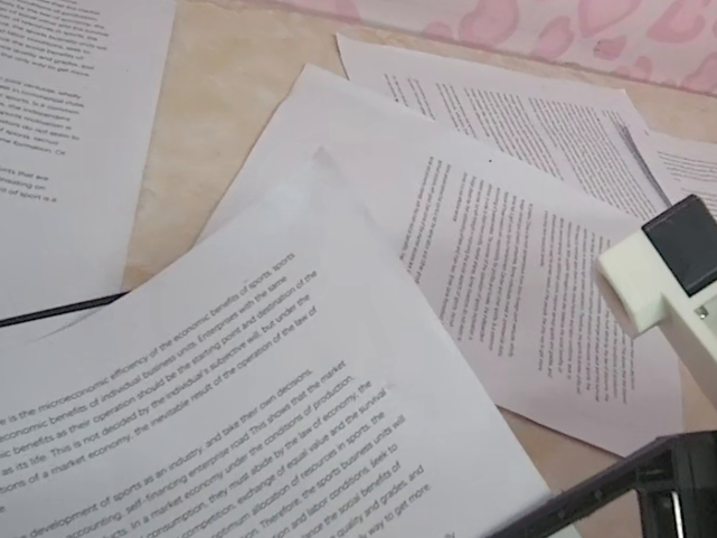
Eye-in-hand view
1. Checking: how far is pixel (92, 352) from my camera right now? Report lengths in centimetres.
34.8 cm.
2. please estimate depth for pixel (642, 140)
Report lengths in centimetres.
64.5 cm.
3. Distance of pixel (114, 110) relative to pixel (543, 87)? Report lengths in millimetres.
355 mm.
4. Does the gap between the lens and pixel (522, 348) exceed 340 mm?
Yes.
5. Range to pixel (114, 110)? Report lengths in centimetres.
45.3 cm.
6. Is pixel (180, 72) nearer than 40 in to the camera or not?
Yes.
